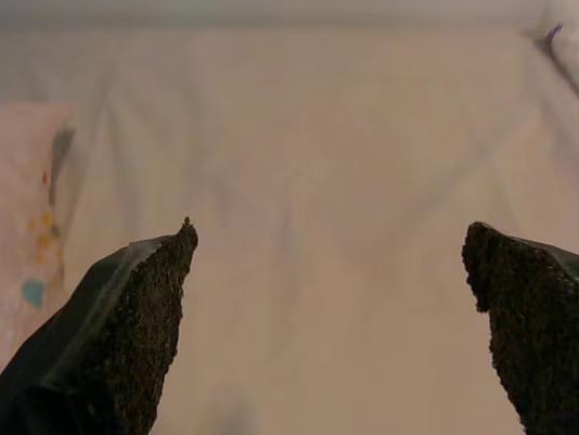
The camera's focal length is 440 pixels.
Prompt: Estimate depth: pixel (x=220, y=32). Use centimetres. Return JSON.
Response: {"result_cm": 84.2}

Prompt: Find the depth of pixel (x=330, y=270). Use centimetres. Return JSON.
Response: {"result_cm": 48.0}

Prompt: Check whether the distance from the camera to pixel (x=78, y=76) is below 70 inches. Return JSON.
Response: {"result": true}

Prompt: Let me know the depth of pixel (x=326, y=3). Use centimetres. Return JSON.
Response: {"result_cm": 84.4}

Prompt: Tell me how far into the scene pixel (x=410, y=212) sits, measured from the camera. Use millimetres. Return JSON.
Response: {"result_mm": 532}

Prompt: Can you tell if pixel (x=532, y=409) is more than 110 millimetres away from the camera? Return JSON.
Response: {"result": false}

